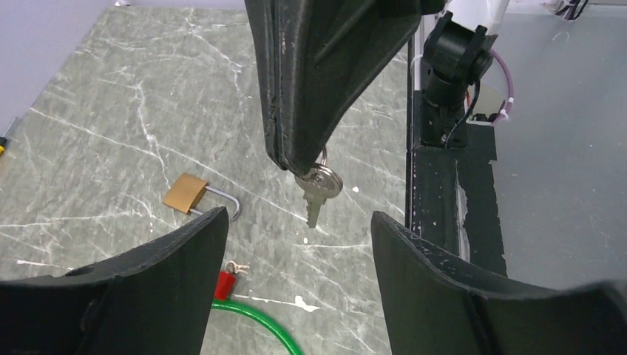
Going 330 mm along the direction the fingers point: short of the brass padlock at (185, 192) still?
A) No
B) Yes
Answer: A)
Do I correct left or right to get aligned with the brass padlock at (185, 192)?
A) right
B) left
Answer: B)
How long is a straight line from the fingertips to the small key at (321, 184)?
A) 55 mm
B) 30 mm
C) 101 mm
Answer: B)
